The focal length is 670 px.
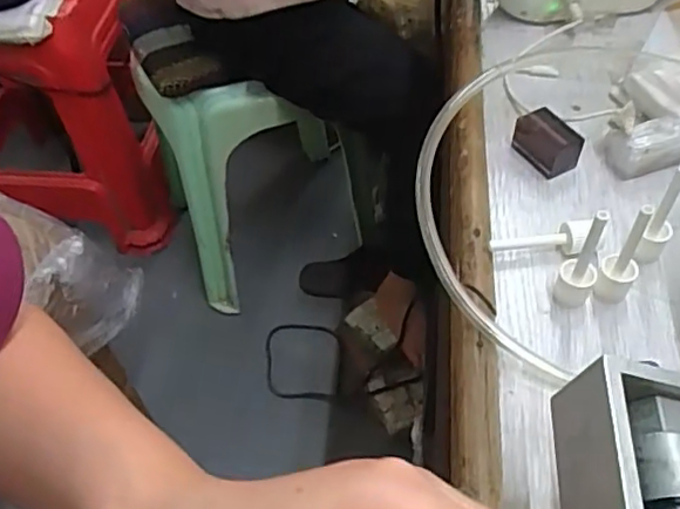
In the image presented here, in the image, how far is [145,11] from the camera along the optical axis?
1.037m

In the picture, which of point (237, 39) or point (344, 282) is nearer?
point (237, 39)

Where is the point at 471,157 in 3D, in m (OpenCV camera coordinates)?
(0.083, -0.061, 0.425)

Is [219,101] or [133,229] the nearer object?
[219,101]

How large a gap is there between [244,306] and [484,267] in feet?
3.119

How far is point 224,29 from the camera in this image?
88.8cm

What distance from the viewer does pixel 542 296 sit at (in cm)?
35.9

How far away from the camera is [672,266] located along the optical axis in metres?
0.375

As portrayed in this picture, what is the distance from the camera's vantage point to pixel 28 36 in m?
1.025

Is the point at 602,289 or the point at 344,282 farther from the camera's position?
the point at 344,282

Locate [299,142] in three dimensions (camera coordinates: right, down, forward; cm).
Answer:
(-9.1, -25.3, 154.6)

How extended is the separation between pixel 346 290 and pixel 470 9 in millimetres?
743

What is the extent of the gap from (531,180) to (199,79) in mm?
647

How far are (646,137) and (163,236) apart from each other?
108.4cm

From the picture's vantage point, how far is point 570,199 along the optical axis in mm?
410

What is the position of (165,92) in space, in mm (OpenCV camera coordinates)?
(-242, -226, 960)

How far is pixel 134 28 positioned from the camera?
1030 mm

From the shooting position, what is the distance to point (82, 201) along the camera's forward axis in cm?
127.1

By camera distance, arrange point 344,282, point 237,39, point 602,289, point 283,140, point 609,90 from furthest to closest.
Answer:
point 283,140
point 344,282
point 237,39
point 609,90
point 602,289

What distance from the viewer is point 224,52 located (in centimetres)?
91.6

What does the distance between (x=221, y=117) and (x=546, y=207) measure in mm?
651

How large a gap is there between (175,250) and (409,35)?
654 mm

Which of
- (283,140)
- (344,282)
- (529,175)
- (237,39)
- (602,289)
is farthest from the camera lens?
(283,140)
